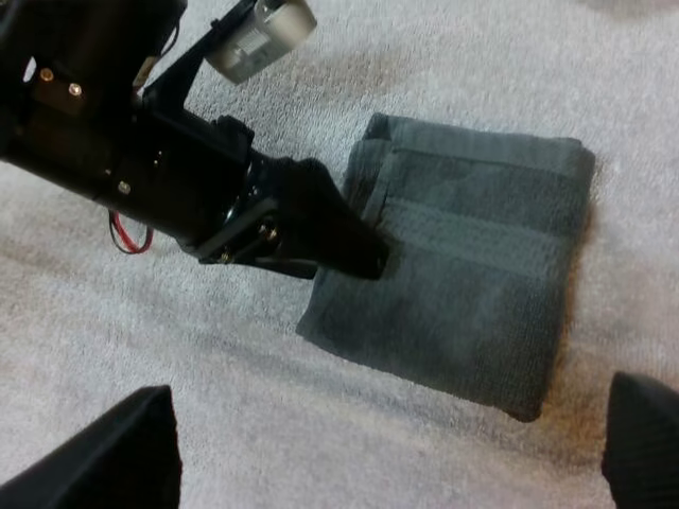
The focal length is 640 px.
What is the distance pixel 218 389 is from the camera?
412mm

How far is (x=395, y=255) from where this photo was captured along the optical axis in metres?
0.389

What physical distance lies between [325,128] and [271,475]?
22.3cm

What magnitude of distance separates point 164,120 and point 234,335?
165 mm

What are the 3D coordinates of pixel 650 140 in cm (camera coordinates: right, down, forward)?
(16.8, -6.9, 36.1)

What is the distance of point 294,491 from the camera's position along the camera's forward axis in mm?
381

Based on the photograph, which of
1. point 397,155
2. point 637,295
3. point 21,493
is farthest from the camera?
point 397,155

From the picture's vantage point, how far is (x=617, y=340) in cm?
34.4

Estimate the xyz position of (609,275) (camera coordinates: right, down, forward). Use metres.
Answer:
(0.142, 0.006, 0.353)

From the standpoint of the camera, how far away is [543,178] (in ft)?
1.221

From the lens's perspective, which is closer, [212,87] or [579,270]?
[579,270]

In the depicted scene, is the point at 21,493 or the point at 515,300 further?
the point at 515,300

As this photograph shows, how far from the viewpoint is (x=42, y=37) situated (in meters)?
0.248

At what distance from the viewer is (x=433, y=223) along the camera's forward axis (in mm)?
388

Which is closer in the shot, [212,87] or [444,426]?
[444,426]

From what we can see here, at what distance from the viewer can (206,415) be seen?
0.410 meters

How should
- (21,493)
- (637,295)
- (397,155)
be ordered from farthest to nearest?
1. (397,155)
2. (637,295)
3. (21,493)

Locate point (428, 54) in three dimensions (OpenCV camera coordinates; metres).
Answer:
(0.052, -0.135, 0.418)

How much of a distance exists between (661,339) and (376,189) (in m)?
0.181

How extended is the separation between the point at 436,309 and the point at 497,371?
49 mm

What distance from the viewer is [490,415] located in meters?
0.356

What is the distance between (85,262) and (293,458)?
21.1 cm

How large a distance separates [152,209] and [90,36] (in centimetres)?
8.3
